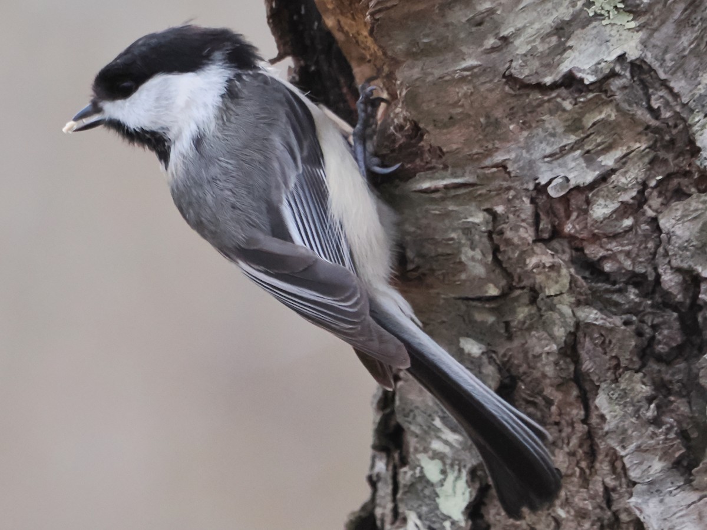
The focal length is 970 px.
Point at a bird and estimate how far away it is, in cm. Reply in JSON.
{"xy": [300, 219], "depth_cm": 19.6}
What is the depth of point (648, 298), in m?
0.168
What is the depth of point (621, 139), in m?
0.166
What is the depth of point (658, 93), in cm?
16.2
